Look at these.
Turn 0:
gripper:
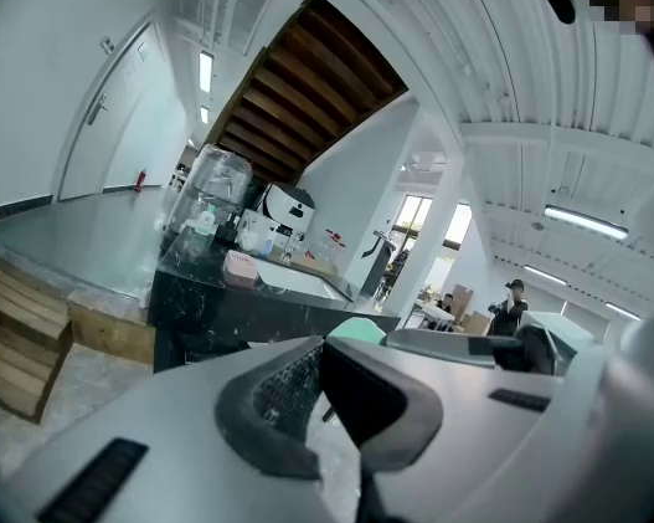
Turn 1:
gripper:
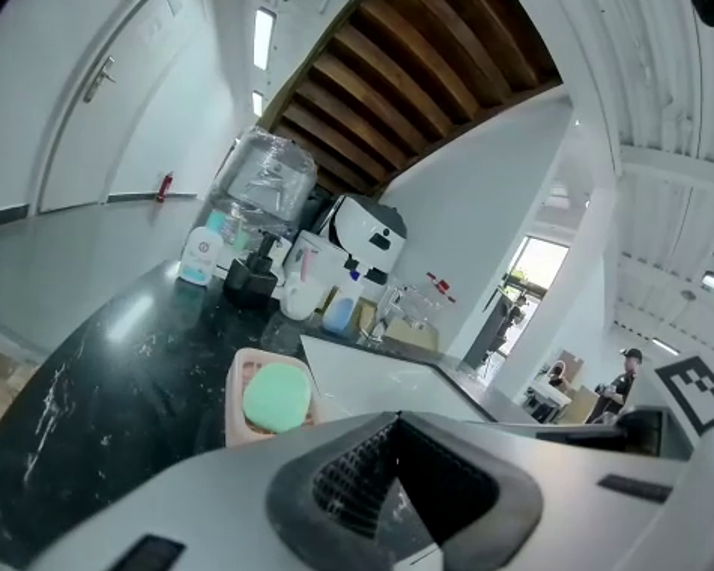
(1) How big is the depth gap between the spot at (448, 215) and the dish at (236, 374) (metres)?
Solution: 1.26 m
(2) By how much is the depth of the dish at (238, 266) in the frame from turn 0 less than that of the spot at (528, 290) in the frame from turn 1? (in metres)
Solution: 3.35 m
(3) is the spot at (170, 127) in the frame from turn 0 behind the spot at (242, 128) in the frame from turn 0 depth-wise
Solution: yep
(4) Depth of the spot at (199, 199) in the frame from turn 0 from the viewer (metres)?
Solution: 1.36 m
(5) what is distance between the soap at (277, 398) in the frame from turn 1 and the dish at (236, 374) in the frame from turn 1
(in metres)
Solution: 0.05 m
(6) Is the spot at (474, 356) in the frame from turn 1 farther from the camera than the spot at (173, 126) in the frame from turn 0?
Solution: nope
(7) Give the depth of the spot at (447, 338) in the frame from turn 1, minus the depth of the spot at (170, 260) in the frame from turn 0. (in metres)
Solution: 0.79 m
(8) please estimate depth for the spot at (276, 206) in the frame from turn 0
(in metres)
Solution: 1.74 m
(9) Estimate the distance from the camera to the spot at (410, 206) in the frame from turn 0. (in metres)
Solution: 4.59 m
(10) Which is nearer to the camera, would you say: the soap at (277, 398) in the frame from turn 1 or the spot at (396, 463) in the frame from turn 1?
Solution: the spot at (396, 463) in the frame from turn 1
